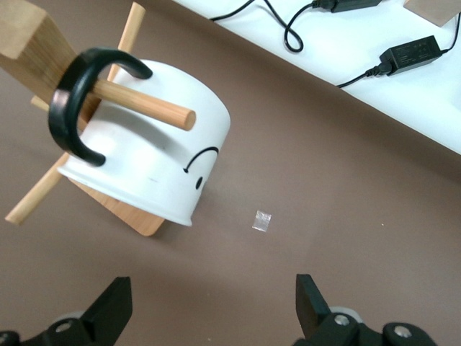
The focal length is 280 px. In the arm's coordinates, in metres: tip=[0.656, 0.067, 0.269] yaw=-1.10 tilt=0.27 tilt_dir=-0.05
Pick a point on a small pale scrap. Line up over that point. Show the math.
Small pale scrap: at (263, 220)
Spot straight below the gripper: (203, 242)
Error right in the image ≈ 0.097 m
Error up in the image ≈ 0.030 m
Image right, in the arm's axes = (cos(yaw), sin(yaw)) = (cos(-1.10), sin(-1.10)) = (0.454, -0.891)
Image up, in the arm's axes = (-sin(yaw), cos(yaw)) = (0.891, 0.454)
Move = error right · image right + error up · image up = 0.097 · (0.454, -0.891) + 0.030 · (0.891, 0.454) = (0.071, -0.073) m
Target = tip + move = (0.656, 0.067) + (0.071, -0.073) = (0.727, -0.006) m
Distance to move = √(0.071² + (-0.073)²) = 0.102 m
Lined up before moving (within 0.02 m)? 0.102 ≥ 0.02, so no
